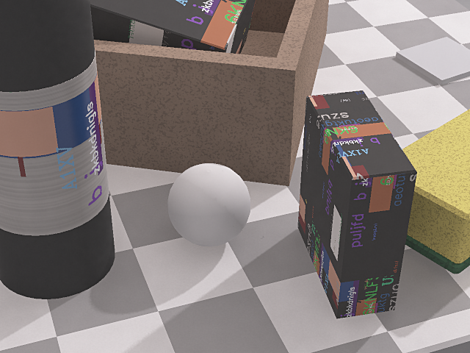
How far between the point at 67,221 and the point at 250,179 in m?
0.134

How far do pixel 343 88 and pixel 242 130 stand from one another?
0.133 meters

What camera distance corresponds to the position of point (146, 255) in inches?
17.00

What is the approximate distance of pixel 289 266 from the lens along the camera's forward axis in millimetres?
426

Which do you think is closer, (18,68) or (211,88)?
(18,68)

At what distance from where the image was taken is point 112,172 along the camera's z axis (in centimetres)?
49.1

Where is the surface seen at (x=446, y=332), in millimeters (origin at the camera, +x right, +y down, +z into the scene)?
(98, 72, 390)

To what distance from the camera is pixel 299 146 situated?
0.515 meters

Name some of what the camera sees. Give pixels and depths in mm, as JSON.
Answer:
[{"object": "box", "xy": [354, 202], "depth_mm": 355}, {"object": "tile", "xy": [438, 59], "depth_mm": 599}]

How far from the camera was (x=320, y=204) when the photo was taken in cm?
40.0

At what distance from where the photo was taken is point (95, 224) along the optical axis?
0.397m

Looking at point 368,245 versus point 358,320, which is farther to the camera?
point 358,320

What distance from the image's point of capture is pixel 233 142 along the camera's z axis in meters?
0.471

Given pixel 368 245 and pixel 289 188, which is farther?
pixel 289 188

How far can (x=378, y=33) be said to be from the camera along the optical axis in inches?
25.27

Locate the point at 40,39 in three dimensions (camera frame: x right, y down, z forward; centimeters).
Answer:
(-7.6, -5.4, 32.8)

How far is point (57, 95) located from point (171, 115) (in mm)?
129

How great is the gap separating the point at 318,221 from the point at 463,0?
221.5 cm
